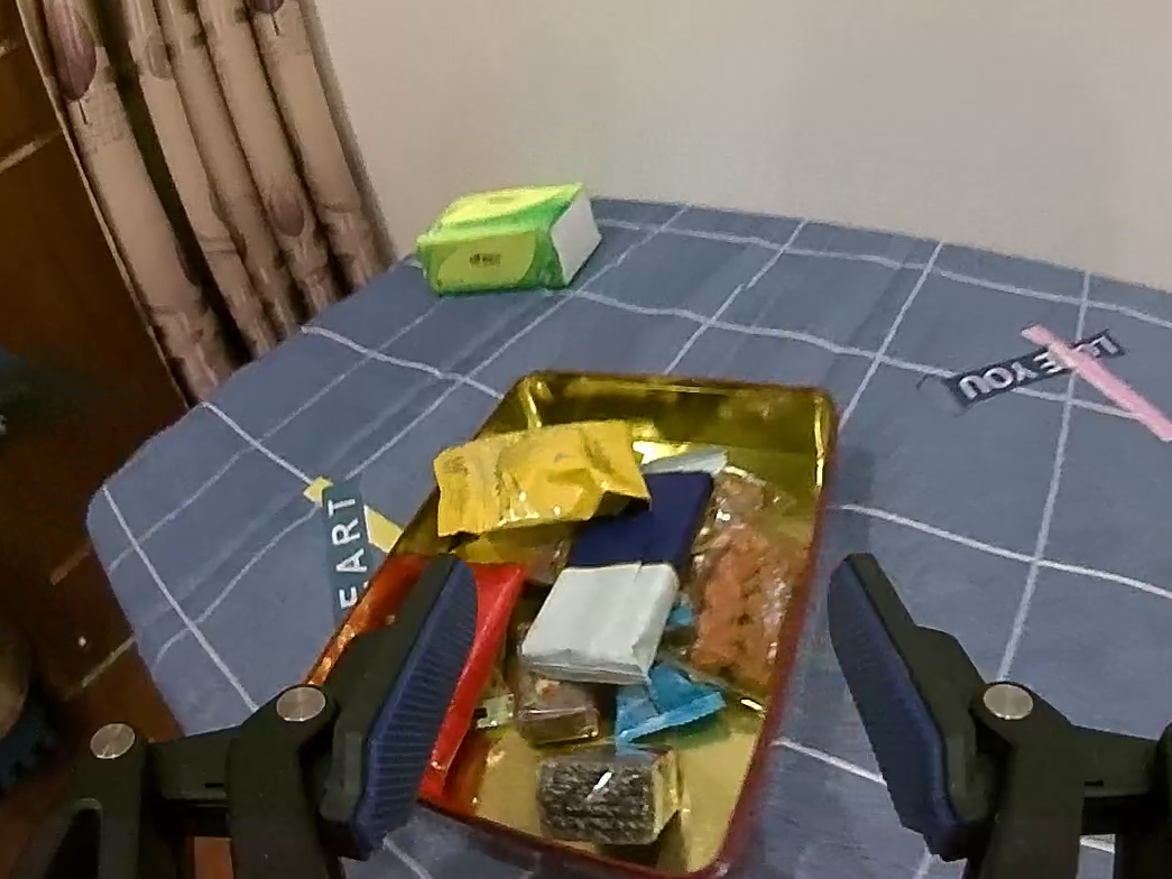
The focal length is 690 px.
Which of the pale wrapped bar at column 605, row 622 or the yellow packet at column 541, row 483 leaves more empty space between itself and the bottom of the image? the yellow packet
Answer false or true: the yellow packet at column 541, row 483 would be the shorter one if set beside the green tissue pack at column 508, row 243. true
